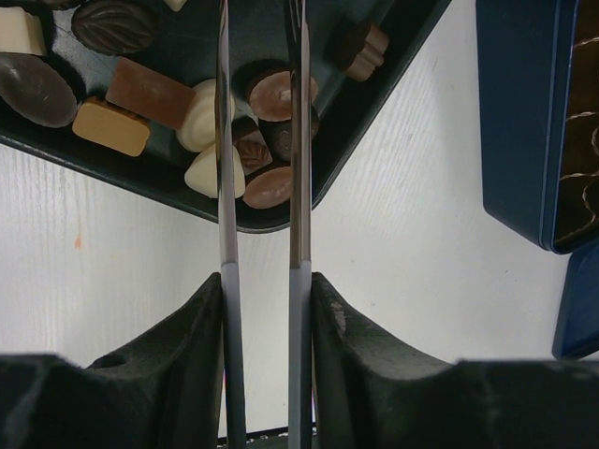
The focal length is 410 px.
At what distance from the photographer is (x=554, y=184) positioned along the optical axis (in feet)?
0.802

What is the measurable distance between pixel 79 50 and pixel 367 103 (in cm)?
14.2

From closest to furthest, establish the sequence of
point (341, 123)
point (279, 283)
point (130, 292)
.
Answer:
1. point (341, 123)
2. point (130, 292)
3. point (279, 283)

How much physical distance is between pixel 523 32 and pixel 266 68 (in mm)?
133

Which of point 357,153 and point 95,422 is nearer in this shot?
point 95,422

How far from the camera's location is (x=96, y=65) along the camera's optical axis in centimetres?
18.0

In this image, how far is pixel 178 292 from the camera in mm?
259

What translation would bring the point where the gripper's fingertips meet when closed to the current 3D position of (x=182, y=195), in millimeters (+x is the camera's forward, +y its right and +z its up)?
(56, -48, 34)

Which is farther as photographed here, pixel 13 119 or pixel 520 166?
pixel 520 166

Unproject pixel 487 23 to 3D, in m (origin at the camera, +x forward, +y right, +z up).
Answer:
(0.234, 0.105, 0.113)

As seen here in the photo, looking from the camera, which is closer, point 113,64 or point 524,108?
point 113,64

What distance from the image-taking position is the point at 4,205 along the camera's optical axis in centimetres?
19.5

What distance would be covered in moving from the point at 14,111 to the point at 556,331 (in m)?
0.524

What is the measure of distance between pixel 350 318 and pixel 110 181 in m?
0.139

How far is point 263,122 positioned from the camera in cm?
21.0

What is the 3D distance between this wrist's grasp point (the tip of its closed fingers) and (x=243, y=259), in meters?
0.119

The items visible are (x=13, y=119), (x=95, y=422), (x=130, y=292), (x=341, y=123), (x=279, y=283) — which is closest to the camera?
(x=95, y=422)

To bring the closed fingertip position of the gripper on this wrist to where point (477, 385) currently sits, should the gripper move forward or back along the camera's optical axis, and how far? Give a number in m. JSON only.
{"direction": "back", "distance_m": 0.115}

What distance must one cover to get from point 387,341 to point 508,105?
21.5 cm

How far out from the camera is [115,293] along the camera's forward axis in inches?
9.55

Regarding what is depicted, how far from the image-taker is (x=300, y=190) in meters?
0.134

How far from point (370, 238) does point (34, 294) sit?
21.8 cm

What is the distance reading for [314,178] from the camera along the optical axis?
0.760ft

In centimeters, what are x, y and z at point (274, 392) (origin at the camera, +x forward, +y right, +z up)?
(34.5, -2.2, -14.4)

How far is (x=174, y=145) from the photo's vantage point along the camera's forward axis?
20.9 cm

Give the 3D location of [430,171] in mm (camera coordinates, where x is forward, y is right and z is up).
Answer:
(284, 89, 36)

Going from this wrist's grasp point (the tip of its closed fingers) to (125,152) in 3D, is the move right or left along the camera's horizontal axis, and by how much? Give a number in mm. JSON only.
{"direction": "left", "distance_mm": 71}
